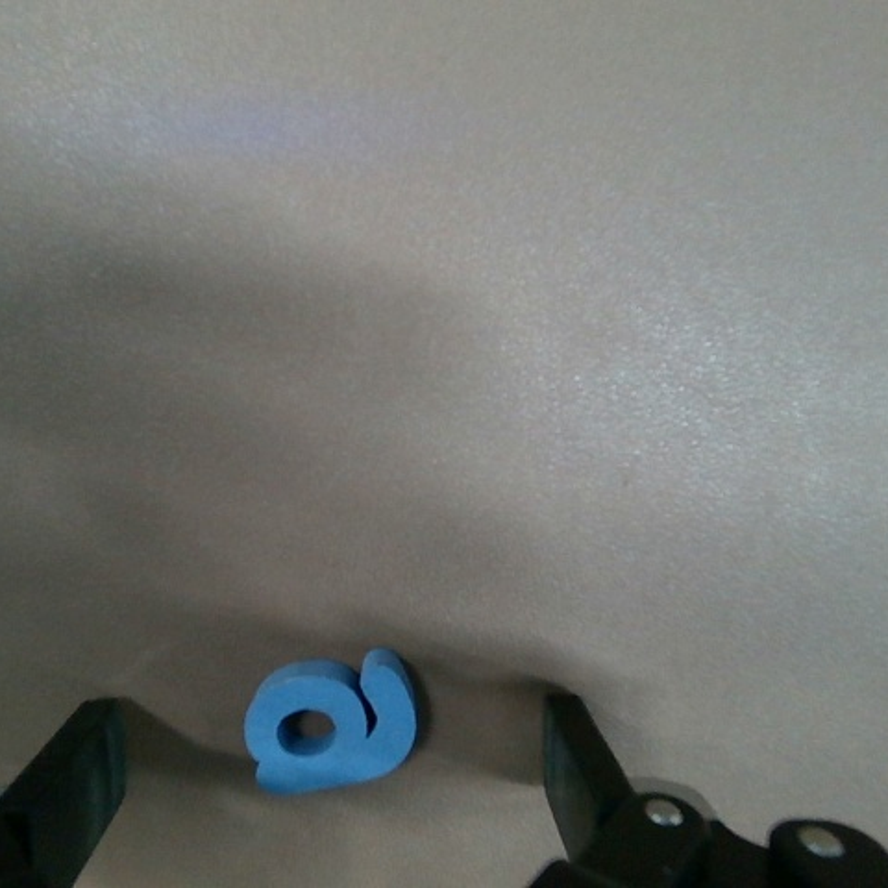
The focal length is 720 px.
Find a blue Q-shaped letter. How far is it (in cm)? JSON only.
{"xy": [367, 744], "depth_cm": 13.7}
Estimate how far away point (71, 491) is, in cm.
13.8
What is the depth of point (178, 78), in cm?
12.8
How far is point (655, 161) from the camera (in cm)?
12.9
